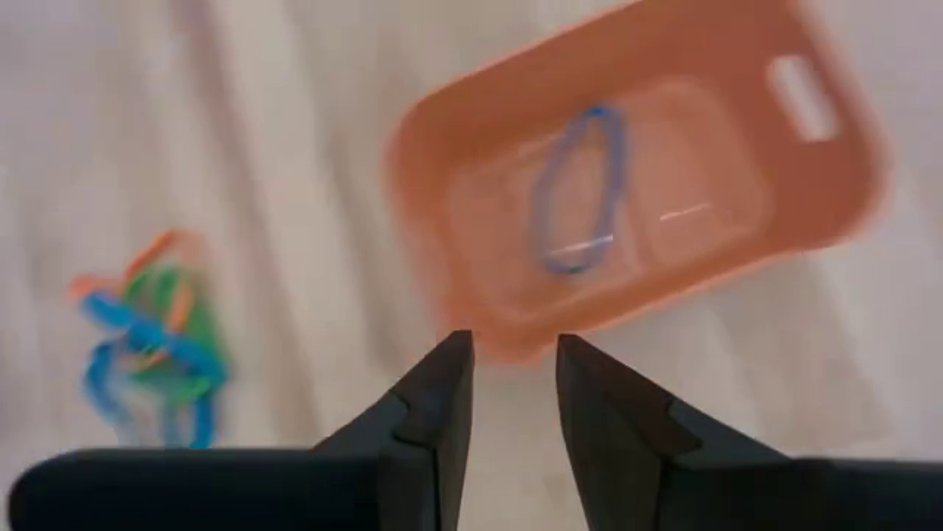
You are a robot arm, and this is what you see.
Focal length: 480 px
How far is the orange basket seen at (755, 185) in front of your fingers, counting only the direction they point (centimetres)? About 10.7 cm.
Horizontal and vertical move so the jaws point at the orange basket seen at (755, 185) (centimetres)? Approximately 10.9 cm to the right and 1.8 cm up.
